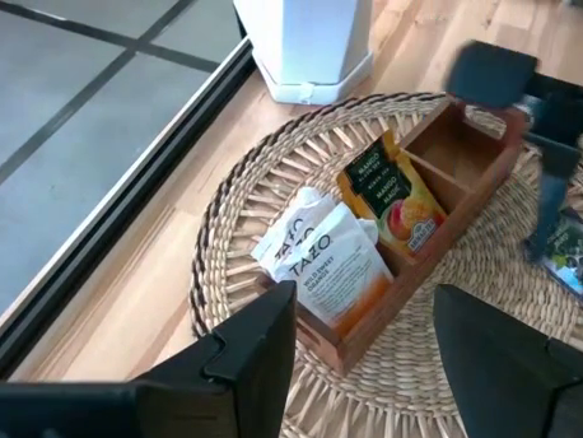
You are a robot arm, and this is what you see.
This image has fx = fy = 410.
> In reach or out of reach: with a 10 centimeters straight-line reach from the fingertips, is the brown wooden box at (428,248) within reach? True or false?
False
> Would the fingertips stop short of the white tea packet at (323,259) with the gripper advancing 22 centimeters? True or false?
False
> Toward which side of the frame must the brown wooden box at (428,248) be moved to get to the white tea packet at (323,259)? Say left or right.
left
